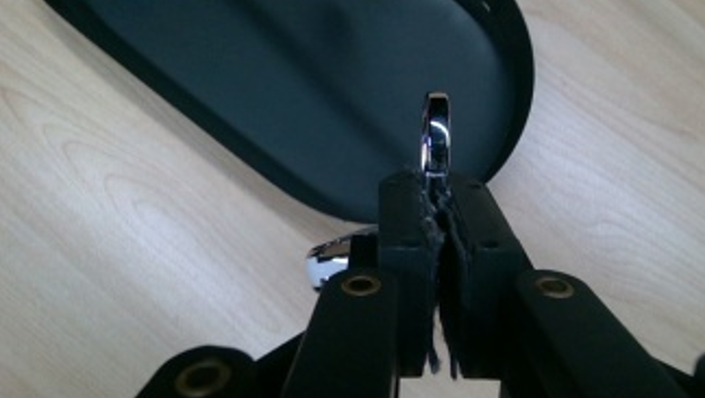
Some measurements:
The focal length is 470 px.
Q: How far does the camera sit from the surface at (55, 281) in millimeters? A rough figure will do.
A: 263
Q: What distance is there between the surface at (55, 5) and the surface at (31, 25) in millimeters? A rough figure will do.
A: 20
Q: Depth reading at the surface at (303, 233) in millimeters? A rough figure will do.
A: 259
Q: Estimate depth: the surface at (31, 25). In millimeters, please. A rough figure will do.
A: 274
